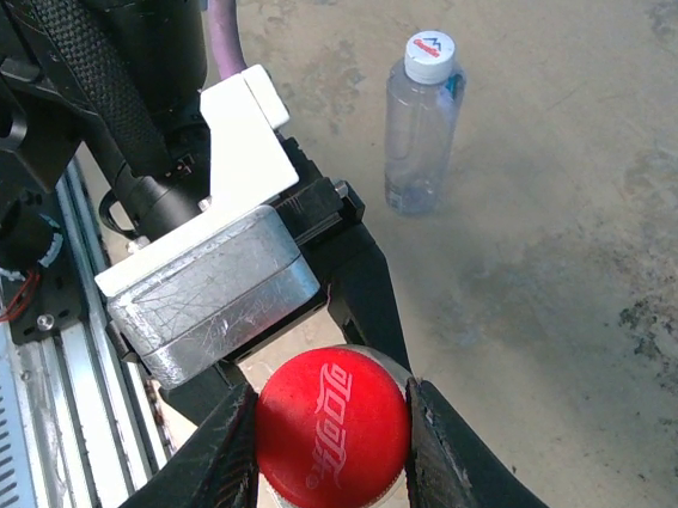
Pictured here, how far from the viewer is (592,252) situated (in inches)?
16.72

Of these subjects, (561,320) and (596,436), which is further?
(561,320)

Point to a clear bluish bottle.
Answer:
(420,129)

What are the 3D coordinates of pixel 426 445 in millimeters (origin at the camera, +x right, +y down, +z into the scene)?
(14, 32, 78)

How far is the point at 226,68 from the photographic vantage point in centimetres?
11.1

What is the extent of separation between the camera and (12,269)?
1.440ft

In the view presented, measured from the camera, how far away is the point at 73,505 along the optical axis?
14.54 inches

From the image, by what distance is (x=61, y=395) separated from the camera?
40.9cm

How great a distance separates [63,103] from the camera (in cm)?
16.1

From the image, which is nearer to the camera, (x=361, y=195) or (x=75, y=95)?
(x=75, y=95)

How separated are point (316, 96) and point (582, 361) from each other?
1.244 ft

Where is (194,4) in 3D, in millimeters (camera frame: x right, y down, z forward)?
(-43, -75, 137)

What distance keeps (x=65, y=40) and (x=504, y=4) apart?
0.580m

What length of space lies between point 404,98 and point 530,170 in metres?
0.206

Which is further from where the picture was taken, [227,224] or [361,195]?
[361,195]

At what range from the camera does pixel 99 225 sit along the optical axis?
18.97 inches

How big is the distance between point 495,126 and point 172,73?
0.416m

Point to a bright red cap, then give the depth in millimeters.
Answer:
(333, 428), 86 millimeters

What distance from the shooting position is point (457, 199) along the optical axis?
459 millimetres
